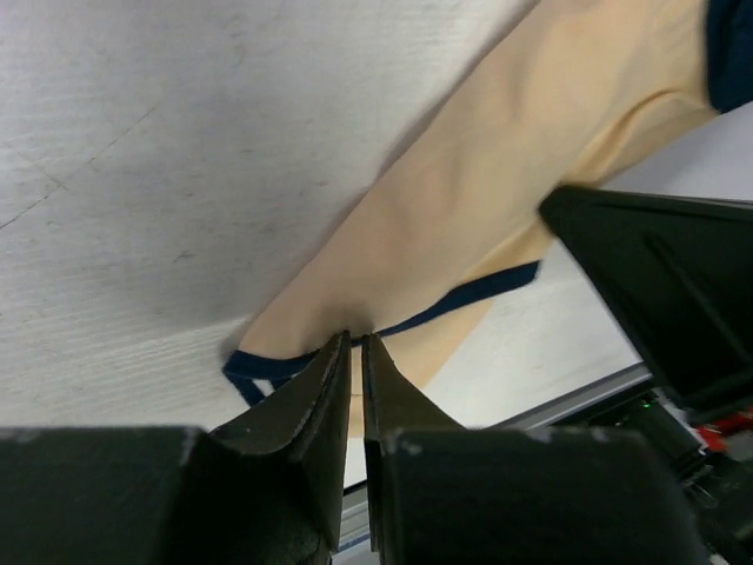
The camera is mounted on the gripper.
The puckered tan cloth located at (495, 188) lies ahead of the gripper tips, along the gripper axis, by 4 centimeters.
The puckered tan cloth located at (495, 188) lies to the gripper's right.
